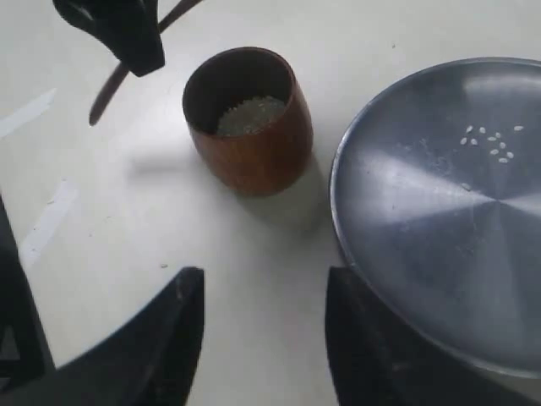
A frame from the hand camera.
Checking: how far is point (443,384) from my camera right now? 65 millimeters
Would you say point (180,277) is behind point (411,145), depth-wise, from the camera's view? No
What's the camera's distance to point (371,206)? 266 millimeters
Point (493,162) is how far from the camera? 270 millimeters
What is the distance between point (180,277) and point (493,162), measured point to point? 236 millimeters
